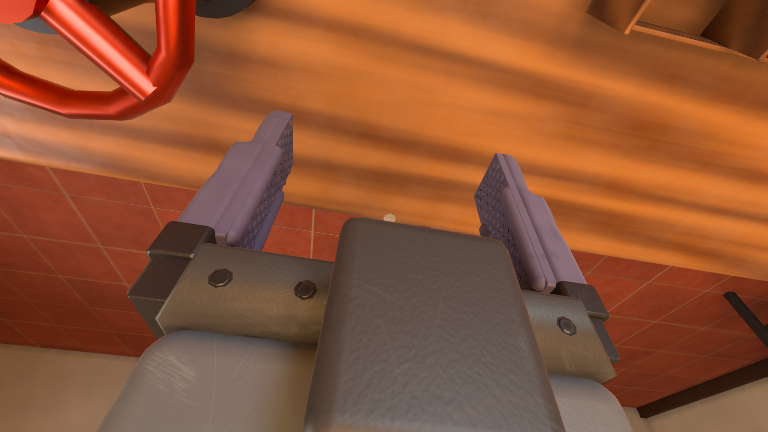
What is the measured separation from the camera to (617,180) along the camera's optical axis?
0.307m

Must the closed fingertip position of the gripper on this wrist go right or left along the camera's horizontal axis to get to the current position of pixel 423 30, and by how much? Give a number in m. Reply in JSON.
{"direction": "right", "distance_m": 0.024}

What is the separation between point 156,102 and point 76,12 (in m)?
0.032

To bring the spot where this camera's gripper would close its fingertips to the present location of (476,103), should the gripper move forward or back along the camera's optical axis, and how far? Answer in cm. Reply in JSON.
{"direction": "forward", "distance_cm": 10.2}

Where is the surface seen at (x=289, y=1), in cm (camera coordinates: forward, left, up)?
(21.3, 6.3, 14.4)

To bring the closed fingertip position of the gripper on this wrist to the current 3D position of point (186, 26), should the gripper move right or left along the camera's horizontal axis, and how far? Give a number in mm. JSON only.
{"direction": "left", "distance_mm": 69}

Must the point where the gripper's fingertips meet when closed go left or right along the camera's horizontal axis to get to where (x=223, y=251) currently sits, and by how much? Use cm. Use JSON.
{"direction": "left", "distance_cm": 4.0}

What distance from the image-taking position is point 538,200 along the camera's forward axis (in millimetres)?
127

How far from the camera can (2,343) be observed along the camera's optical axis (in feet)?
8.429

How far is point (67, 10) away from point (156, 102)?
3.3 centimetres

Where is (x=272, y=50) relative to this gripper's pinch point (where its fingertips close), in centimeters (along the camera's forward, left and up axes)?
(7.9, 8.6, 9.4)

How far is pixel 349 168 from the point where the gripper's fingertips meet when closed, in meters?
0.157

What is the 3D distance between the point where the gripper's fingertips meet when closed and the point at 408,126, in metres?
0.129

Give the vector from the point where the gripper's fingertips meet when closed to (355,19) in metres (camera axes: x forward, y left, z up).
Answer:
(0.063, 0.023, 0.107)

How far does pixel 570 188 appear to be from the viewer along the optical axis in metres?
0.315

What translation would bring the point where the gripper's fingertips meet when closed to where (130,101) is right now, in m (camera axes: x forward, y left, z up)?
(-0.034, 0.101, 0.016)

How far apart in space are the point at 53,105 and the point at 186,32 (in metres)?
0.068

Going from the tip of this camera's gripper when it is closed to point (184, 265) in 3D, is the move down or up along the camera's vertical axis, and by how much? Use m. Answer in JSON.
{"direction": "down", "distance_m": 0.041}

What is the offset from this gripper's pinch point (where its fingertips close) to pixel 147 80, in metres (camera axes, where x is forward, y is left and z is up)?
(-0.040, 0.090, 0.021)

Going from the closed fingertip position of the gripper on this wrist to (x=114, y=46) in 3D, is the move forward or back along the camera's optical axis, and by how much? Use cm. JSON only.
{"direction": "back", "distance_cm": 4.7}
